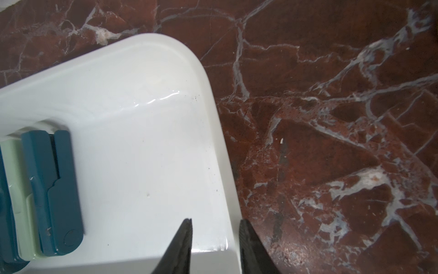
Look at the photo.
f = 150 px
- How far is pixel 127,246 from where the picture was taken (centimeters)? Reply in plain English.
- Roughly 19.2 cm.
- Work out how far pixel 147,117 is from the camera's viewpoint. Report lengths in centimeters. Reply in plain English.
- It's roughly 18.6 cm from the lens.
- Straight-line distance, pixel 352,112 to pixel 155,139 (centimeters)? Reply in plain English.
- I'd say 21.1 cm.
